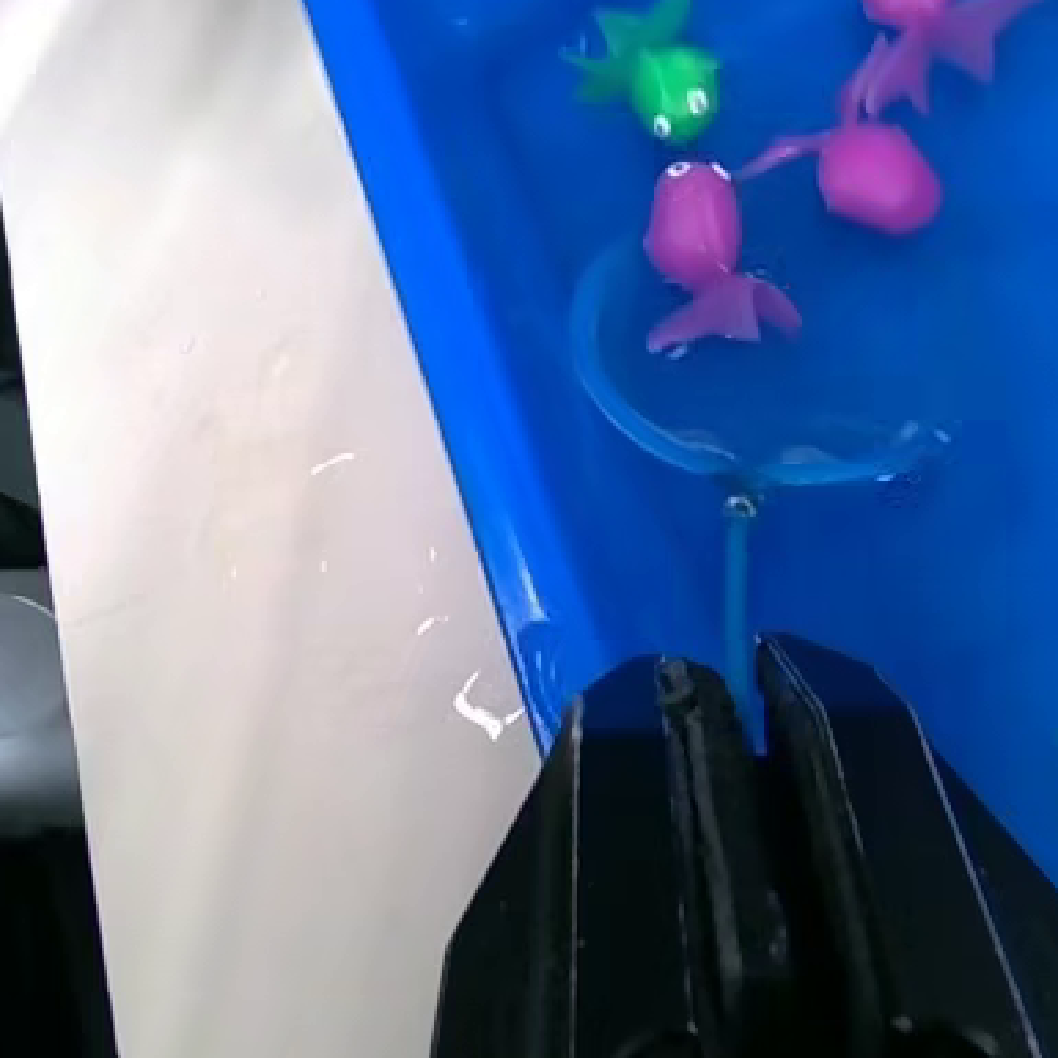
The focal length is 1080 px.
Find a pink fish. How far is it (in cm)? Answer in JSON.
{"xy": [704, 237], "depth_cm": 18.1}
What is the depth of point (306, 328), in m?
0.27
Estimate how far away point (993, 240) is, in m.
0.18
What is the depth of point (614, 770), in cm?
7.1
